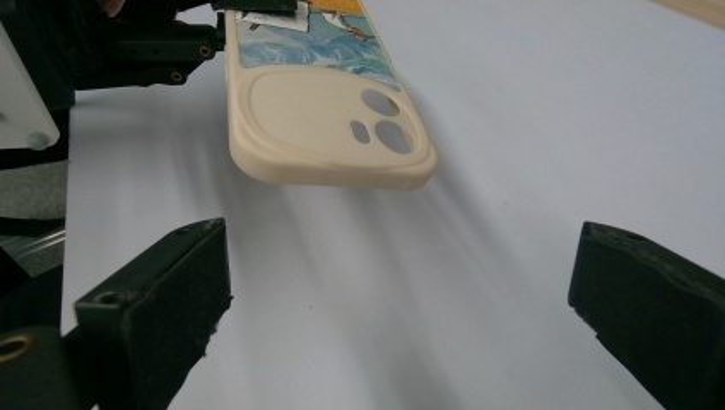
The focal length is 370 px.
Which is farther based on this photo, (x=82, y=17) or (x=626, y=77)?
(x=626, y=77)

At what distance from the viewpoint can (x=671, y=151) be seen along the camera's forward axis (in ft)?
0.734

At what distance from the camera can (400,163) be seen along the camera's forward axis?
0.430 feet

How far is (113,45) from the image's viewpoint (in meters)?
0.179

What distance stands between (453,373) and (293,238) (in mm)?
117

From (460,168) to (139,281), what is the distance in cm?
20.9

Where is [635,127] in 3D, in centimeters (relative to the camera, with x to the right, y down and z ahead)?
(17.7, -5.0, 23.9)

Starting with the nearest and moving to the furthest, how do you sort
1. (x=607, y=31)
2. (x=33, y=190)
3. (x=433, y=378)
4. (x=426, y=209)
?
(x=433, y=378), (x=426, y=209), (x=607, y=31), (x=33, y=190)

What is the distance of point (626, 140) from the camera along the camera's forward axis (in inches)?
9.19

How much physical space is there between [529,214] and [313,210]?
129 mm

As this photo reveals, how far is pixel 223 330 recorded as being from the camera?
0.649 ft

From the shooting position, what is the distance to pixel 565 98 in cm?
26.4

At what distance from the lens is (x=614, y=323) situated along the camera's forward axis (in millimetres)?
72

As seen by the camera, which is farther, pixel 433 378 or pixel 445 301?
pixel 445 301

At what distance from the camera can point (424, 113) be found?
276mm

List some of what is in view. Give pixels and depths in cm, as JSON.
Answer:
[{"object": "phone case", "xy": [325, 128], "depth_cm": 13.4}]

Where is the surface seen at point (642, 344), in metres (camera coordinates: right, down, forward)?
(0.050, 0.025, 0.066)

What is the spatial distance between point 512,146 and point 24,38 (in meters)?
0.257
